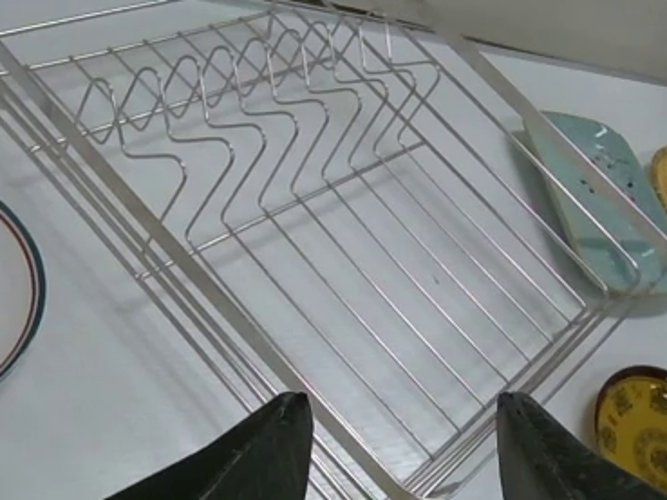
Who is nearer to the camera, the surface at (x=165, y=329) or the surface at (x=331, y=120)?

the surface at (x=165, y=329)

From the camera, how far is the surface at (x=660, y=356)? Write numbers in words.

fifty-seven centimetres

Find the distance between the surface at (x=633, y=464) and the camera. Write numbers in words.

forty-eight centimetres

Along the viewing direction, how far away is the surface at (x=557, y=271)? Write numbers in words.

fifty-nine centimetres

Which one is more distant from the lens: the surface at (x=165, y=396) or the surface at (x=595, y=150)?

the surface at (x=595, y=150)

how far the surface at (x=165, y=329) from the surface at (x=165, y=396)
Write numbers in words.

four centimetres

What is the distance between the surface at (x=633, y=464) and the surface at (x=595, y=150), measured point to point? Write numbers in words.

thirty-four centimetres

